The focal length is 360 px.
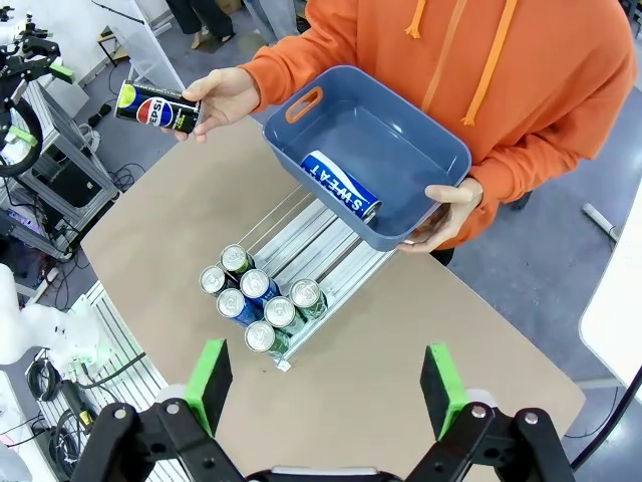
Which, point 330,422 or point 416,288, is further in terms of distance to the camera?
point 416,288

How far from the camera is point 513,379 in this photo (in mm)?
625

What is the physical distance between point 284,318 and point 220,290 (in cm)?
14.1

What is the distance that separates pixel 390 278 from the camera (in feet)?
2.400

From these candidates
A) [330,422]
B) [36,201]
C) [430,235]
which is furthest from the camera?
[36,201]

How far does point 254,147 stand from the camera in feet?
2.937

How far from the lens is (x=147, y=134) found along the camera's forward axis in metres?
2.147

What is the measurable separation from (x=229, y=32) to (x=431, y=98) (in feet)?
7.909

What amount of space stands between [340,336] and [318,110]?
432mm

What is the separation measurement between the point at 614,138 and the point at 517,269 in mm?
1320

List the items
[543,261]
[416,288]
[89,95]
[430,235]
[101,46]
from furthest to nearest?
1. [89,95]
2. [101,46]
3. [543,261]
4. [416,288]
5. [430,235]

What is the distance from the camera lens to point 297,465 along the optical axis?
0.622 meters

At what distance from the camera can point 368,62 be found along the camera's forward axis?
0.582m

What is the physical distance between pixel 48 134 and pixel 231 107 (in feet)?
4.570

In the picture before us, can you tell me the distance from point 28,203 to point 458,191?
2.326 meters

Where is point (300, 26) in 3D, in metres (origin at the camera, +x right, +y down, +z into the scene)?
(-0.136, -1.580, 2.215)

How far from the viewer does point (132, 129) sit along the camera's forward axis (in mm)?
2190

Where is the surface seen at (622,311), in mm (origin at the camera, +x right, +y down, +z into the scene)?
(718, 146, 628)

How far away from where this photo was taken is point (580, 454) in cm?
117.6

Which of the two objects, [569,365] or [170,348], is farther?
[569,365]

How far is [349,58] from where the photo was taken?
1.960 feet

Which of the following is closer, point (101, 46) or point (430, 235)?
point (430, 235)

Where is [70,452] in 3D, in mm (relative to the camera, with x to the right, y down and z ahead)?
(-741, 602, 764)
